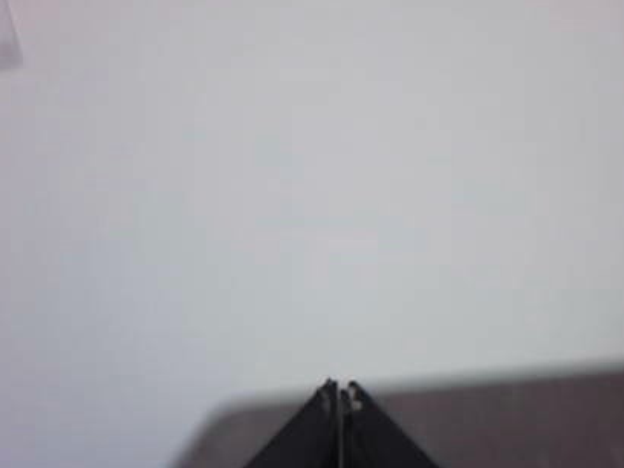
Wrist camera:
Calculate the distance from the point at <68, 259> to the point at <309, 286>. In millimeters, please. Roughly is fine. 292 millimeters
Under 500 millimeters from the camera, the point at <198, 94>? no
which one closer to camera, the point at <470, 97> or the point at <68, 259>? the point at <470, 97>
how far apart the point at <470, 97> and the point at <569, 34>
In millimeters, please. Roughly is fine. 113 millimeters
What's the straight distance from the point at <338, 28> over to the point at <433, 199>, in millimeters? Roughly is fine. 208 millimeters
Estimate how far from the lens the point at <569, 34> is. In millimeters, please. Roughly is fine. 702 millimeters
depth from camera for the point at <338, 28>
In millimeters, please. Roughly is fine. 742 millimeters
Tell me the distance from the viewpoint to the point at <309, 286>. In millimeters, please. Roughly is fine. 809 millimeters
